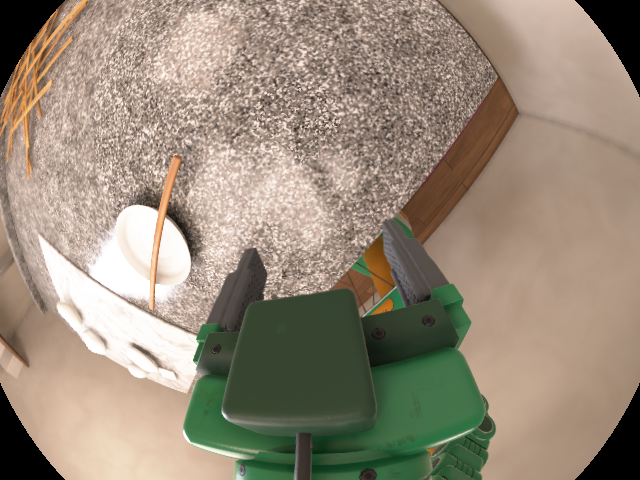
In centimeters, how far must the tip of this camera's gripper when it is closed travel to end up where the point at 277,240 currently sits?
37.8

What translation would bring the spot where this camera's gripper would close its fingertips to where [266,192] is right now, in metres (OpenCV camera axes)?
(-0.120, -0.113, 0.293)

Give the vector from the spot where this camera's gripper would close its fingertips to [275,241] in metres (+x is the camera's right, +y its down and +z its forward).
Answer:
(-0.112, -0.004, 0.364)

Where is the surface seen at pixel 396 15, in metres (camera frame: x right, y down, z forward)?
(0.165, -0.484, 0.246)

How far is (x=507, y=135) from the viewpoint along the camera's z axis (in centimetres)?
105.4

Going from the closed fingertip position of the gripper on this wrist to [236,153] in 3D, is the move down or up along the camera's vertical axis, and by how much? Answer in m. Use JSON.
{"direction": "up", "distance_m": 0.189}

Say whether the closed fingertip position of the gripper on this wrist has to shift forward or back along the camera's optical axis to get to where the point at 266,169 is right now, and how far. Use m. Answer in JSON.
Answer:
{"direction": "forward", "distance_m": 0.265}

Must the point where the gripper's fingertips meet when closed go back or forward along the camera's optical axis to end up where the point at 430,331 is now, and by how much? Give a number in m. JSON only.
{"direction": "back", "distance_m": 0.101}

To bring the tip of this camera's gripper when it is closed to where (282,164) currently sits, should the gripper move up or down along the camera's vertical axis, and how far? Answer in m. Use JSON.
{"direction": "up", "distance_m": 0.167}

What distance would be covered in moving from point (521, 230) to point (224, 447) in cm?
145.9

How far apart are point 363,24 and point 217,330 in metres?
0.53

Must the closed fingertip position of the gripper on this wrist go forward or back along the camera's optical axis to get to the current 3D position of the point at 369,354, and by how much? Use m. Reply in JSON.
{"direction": "back", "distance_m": 0.101}

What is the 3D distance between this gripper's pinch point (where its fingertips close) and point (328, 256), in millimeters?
409

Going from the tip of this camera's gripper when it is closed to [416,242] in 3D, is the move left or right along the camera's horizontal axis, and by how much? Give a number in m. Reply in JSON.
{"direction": "right", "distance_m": 0.056}

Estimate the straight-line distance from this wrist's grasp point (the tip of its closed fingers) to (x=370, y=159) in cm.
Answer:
35.1

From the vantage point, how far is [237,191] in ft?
1.45

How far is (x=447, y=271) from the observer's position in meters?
1.24

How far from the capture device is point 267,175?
43.1cm

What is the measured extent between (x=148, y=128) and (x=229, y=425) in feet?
1.81

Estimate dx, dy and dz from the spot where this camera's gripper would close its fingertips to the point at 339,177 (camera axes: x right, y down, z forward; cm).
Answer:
(4.2, -14.5, 29.3)
